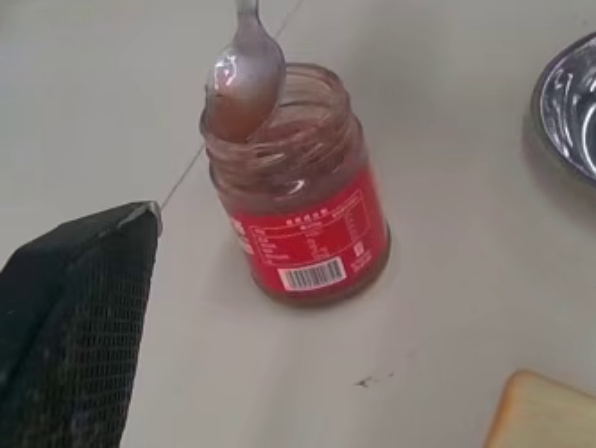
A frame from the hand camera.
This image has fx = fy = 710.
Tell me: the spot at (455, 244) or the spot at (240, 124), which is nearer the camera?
The spot at (240, 124).

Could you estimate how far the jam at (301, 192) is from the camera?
9.2 in.

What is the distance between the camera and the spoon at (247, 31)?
9.6 in.

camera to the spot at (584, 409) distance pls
8.0 in.

